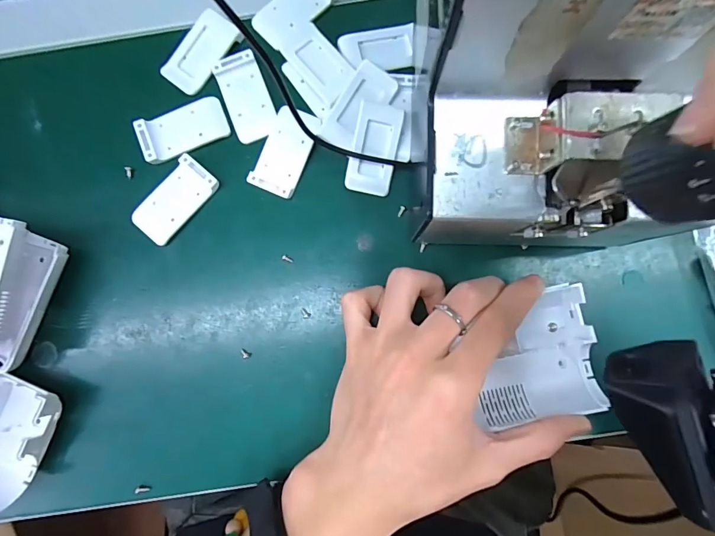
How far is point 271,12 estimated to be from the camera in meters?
0.265

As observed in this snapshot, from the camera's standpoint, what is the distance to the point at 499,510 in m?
0.371

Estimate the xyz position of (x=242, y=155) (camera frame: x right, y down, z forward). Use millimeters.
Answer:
(-75, -73, 261)

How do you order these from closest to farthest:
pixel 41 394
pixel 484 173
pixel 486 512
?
pixel 484 173
pixel 41 394
pixel 486 512

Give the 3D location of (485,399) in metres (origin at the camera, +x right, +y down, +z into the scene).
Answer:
(0.073, 0.076, 0.232)

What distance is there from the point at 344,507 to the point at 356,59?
255 mm

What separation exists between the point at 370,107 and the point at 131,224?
16.7 cm

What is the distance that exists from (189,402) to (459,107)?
22.4 cm

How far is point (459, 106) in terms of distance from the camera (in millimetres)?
176

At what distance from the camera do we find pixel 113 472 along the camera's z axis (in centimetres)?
24.3

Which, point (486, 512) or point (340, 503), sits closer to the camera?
point (340, 503)

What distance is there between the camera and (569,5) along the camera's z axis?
0.123 meters

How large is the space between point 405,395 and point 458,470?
0.144 feet

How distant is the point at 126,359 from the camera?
25.0cm

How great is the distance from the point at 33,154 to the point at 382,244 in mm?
240

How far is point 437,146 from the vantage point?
0.176 metres

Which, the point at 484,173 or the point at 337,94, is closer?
the point at 484,173

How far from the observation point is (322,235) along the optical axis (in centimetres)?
25.4

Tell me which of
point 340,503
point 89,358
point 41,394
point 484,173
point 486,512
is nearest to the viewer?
point 484,173

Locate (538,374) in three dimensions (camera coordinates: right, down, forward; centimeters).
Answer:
(10.3, 6.1, 23.0)

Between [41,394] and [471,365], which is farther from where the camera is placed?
[41,394]

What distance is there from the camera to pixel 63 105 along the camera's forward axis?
0.270 metres

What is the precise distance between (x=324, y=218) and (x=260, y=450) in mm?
146
